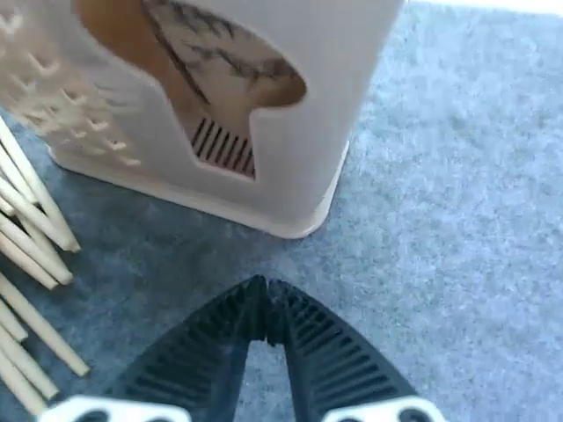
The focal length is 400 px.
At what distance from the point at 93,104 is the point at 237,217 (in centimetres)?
8.5

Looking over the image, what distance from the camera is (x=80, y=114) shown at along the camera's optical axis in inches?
5.19

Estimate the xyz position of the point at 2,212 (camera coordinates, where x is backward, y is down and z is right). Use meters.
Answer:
(-0.184, 0.000, -0.134)

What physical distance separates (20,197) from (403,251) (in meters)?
0.180

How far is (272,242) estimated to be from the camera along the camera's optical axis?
7.46 inches

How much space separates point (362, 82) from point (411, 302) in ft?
0.415

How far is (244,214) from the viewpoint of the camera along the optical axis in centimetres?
18.8

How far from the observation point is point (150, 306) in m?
0.178

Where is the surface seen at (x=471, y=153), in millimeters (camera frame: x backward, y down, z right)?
(-210, -31, 94)

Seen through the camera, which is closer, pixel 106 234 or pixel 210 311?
pixel 210 311

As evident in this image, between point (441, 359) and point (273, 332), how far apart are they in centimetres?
9.8

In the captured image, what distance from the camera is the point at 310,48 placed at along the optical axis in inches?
2.67

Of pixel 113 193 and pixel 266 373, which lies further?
pixel 113 193

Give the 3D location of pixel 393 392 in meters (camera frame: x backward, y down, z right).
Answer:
(-0.081, 0.037, 0.020)

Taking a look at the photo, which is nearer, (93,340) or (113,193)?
(93,340)

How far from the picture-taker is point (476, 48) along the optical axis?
0.768 feet

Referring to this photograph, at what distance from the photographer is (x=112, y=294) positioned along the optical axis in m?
0.179

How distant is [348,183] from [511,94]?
110mm

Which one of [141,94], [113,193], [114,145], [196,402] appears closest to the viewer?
[196,402]

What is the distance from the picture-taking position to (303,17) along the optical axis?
0.201ft

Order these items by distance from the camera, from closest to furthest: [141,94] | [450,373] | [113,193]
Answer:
[141,94] → [450,373] → [113,193]

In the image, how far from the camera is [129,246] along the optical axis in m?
0.186
